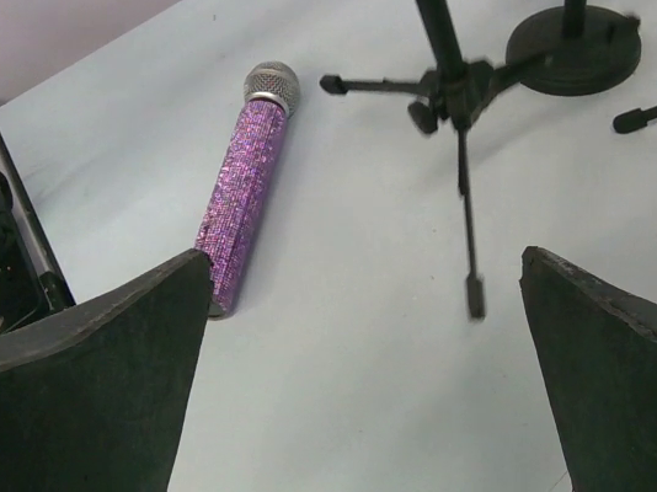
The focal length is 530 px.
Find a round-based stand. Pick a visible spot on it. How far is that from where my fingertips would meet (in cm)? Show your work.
Where the fingertips would meet: pixel (365, 260), depth ≈ 14.9 cm
Round-based stand: pixel (592, 62), depth ≈ 43.1 cm
Ahead = object depth - fingertip depth = 43.1 - 14.9 = 28.2 cm
Right of the fingertips ≈ 18.5 cm
Down from the fingertips ≈ -12.9 cm
Distance = sqrt(ahead^2 + right^2 + down^2) = sqrt(28.2^2 + 18.5^2 + (-12.9)^2) = 36.1 cm
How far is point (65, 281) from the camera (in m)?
0.439
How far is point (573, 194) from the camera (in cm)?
37.1
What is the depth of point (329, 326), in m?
0.350
